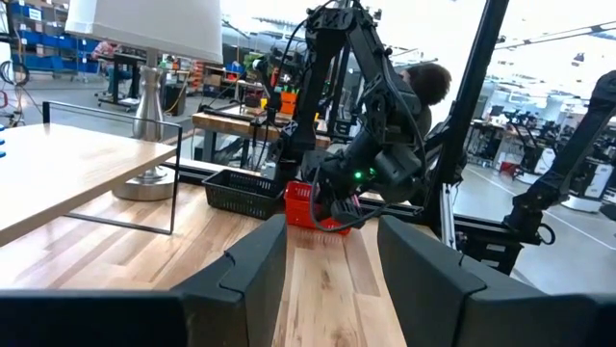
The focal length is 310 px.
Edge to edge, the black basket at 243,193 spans 15.2 cm.
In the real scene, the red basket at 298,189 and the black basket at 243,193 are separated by 11.7 cm, point to point.
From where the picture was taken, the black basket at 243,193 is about 61.5 cm away.
